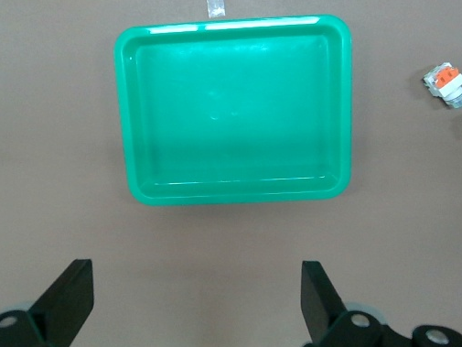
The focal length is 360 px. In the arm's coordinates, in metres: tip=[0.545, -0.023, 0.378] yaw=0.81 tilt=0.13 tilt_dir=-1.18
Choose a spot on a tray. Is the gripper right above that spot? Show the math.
Tray: pixel (237, 114)
Going straight down, the gripper lands at: (227, 123)
Error right in the picture ~ 0.016 m
Error up in the picture ~ 0.014 m
Picture right, in the arm's axes = (cos(yaw), sin(yaw)) = (cos(0.81), sin(0.81)) = (0.689, 0.724)
Picture up, in the arm's axes = (-sin(yaw), cos(yaw)) = (-0.724, 0.689)
Move = error right * picture right + error up * picture up = 0.016 * (0.689, 0.724) + 0.014 * (-0.724, 0.689) = (0.001, 0.021) m
Goal = tip + move = (0.545, -0.023) + (0.001, 0.021) = (0.546, -0.002) m
Distance to move = sqrt(0.001**2 + 0.021**2) = 0.021 m
Lined up (within 0.02 m)? 0.021 >= 0.02, so no
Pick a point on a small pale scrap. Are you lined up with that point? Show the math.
Small pale scrap: pixel (216, 9)
Going straight down, the gripper lands at: (227, 123)
Error right in the picture ~ -0.013 m
Error up in the picture ~ 0.166 m
Picture right, in the arm's axes = (cos(yaw), sin(yaw)) = (cos(0.81), sin(0.81)) = (0.689, 0.724)
Picture up, in the arm's axes = (-sin(yaw), cos(yaw)) = (-0.724, 0.689)
Move = error right * picture right + error up * picture up = -0.013 * (0.689, 0.724) + 0.166 * (-0.724, 0.689) = (-0.129, 0.105) m
Goal = tip + move = (0.545, -0.023) + (-0.129, 0.105) = (0.416, 0.082) m
Distance to move = sqrt((-0.129)**2 + 0.105**2) = 0.166 m
Lined up (within 0.02 m)? 0.166 >= 0.02, so no
